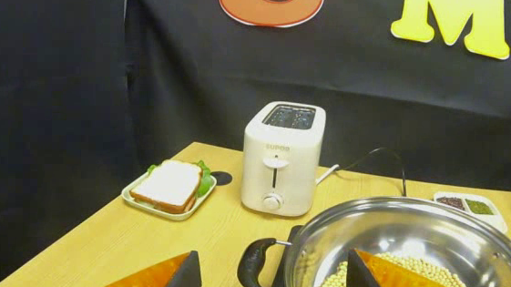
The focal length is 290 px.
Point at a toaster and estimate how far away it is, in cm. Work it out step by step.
Pixel: (279, 158)
Edges: (243, 152), (317, 163)
Span in the image = √((317 - 243)² + (163 - 152)²) = 75 px
Actual span ≈ 10.7 cm
Distance from the camera = focal length · actual span / span in the image = 290 · 10.7 / 75 = 41.4 cm
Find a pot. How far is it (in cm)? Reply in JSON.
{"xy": [383, 224], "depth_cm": 33.5}
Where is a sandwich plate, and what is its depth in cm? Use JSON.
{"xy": [137, 203], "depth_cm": 43.0}
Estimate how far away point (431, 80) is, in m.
0.622
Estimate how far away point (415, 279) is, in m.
0.099
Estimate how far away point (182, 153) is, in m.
0.669
